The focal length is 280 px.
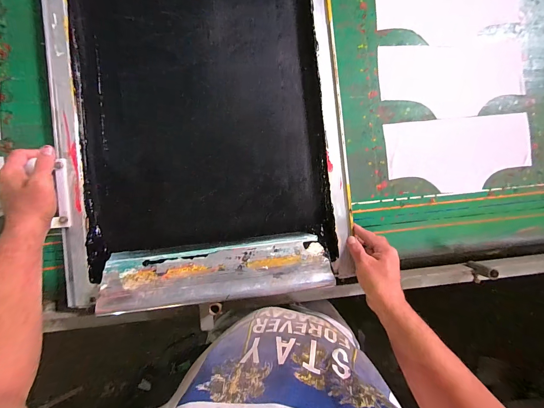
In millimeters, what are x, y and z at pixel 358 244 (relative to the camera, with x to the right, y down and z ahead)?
(152, 70, 498)

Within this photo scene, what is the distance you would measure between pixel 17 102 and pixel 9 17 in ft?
0.562

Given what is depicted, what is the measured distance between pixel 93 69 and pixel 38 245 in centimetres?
34.4

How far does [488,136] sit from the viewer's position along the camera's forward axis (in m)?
0.599

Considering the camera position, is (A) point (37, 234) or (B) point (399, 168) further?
(B) point (399, 168)

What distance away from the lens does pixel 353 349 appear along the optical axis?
41.0cm

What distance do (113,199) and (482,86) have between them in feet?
2.615

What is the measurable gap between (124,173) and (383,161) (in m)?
0.523

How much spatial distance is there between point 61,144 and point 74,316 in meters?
0.322

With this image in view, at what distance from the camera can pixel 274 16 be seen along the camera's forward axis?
0.569 m

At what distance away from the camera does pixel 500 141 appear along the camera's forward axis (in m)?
0.605

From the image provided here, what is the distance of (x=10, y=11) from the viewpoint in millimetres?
539

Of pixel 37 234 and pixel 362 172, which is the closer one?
pixel 37 234

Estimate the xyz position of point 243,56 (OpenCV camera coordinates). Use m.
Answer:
(-0.059, -0.304, 0.575)

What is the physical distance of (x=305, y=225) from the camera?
1.847 feet

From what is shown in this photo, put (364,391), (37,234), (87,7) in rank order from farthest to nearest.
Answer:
(87,7) > (37,234) > (364,391)

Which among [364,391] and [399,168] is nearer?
[364,391]

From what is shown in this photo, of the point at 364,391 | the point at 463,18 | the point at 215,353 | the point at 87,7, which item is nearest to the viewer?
the point at 364,391

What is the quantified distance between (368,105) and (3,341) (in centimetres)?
68.6

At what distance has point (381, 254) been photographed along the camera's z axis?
46.9 cm

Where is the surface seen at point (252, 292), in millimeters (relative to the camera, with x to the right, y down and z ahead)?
(-33, 153, 492)

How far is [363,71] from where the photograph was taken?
22.78 inches

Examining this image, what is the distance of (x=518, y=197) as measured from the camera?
612mm
